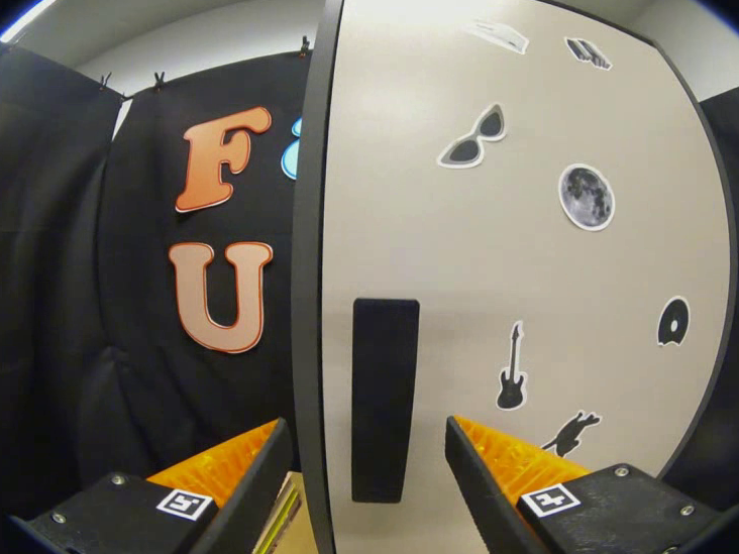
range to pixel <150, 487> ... 6.3 cm
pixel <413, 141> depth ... 16.3 cm
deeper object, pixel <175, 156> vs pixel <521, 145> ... Pixel <175, 156>
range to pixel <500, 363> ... 16.7 cm
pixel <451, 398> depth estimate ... 16.6 cm
